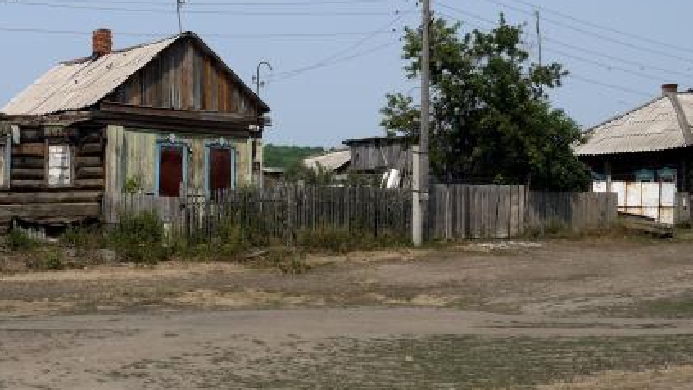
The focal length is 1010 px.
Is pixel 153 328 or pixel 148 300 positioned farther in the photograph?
pixel 148 300

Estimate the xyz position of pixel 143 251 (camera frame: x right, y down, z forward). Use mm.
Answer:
(-4468, 1242, 21883)

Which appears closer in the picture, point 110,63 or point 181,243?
point 181,243

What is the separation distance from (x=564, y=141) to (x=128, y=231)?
48.5ft

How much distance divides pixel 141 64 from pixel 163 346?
1557 cm

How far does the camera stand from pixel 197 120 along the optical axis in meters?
27.6

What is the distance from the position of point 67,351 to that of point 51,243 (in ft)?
38.8

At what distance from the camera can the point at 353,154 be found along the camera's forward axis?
49.0 meters

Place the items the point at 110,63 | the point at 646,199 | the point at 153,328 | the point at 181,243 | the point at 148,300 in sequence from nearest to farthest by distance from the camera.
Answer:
the point at 153,328 < the point at 148,300 < the point at 181,243 < the point at 110,63 < the point at 646,199

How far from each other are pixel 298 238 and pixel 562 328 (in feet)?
31.9

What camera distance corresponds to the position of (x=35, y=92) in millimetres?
30376

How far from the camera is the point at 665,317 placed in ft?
57.1

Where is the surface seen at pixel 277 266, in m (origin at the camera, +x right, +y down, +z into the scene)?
(-1.51, 1.56, 21.93)

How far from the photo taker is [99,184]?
83.3ft

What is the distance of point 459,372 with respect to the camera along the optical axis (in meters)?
11.2

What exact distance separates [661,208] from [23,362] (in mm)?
30271

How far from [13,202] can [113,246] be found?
315 centimetres

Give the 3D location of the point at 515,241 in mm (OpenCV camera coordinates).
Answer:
(4742, 1322, 28726)

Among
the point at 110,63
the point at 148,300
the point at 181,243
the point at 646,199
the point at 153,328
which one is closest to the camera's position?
the point at 153,328

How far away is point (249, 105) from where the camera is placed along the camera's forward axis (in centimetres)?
2896

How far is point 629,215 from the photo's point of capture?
36.4m

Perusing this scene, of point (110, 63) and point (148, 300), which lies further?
point (110, 63)

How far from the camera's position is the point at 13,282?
1830 centimetres
